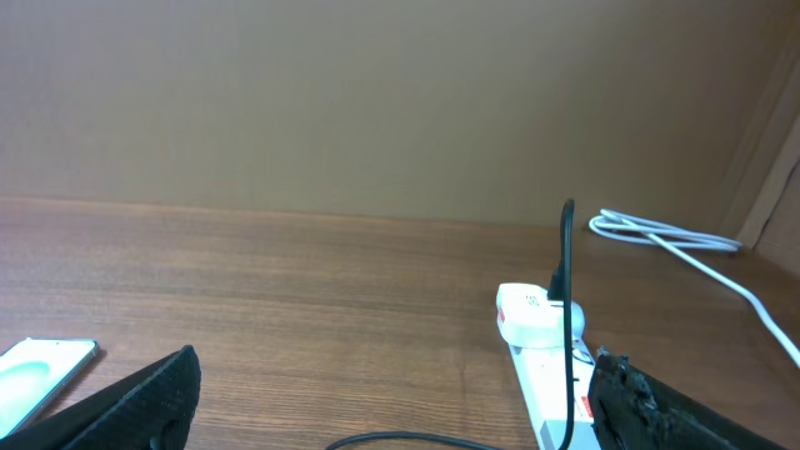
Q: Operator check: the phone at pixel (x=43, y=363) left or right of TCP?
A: Left.
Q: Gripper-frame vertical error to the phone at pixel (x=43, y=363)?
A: Down: 166 mm.
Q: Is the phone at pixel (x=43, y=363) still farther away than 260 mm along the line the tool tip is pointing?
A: No.
